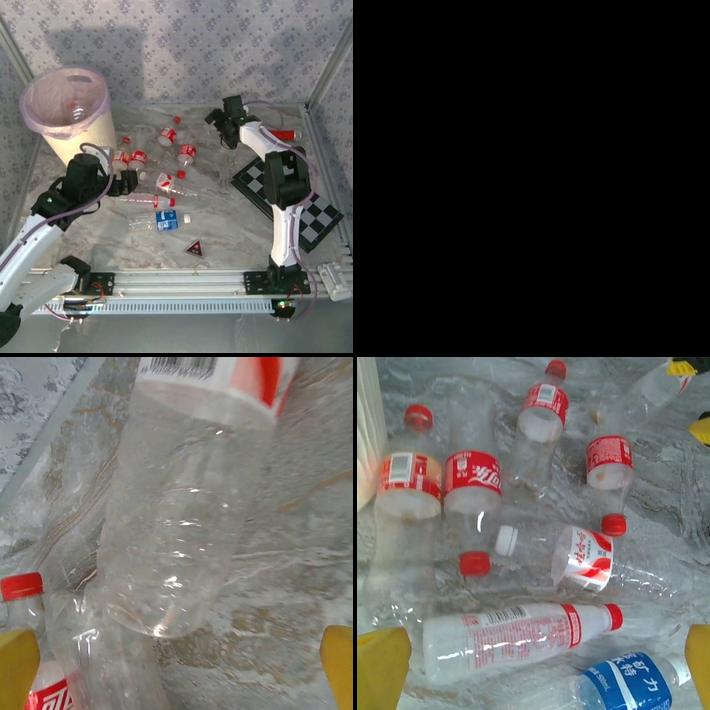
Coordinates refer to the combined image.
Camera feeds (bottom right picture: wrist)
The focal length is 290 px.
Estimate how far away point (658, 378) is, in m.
0.495
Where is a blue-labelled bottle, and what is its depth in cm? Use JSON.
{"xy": [627, 684], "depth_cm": 26.1}
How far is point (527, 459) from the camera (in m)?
0.378
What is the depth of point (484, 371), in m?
0.445
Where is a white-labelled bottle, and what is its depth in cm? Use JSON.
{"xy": [517, 636], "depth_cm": 25.3}
